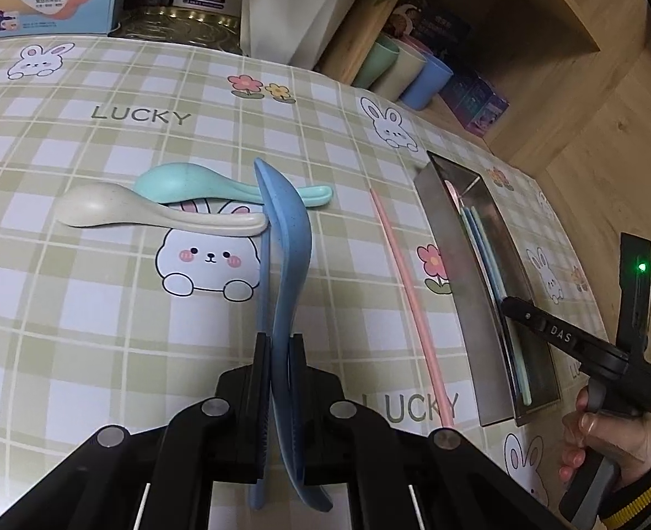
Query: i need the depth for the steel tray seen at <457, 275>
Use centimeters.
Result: 30.0
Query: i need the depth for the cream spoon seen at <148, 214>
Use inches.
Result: 7.7
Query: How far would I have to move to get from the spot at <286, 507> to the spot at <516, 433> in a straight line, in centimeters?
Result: 22.7
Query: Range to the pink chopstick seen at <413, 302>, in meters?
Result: 0.269
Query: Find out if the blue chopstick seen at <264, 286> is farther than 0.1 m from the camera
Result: Yes.
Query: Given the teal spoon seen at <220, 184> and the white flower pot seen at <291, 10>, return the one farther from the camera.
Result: white flower pot
